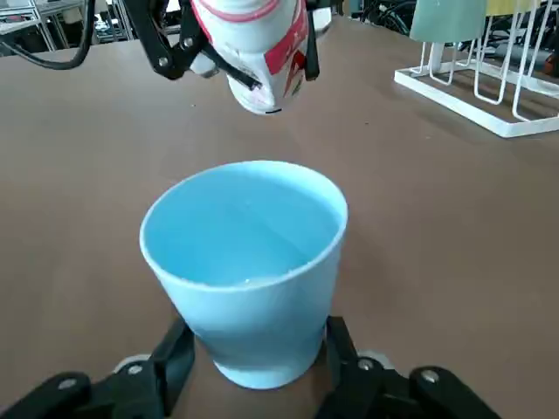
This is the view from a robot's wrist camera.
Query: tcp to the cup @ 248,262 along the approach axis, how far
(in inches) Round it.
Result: About 1 in, forward only.
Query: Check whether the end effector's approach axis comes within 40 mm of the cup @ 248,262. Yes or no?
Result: Yes.
